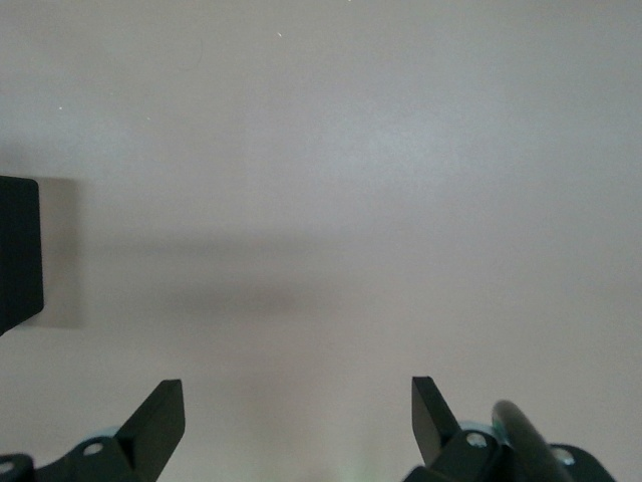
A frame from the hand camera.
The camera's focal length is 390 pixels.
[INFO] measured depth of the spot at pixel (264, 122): 60.1 centimeters
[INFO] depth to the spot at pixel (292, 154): 60.7 centimeters
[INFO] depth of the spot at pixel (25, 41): 59.4 centimeters
